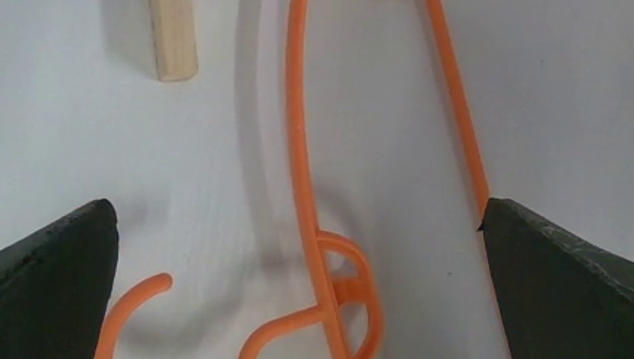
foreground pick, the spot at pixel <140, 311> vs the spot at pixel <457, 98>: The spot at pixel <140, 311>.
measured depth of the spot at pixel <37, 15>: 9.1 inches.
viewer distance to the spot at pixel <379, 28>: 11.1 inches.
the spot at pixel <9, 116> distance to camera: 9.0 inches.
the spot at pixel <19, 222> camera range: 9.1 inches.
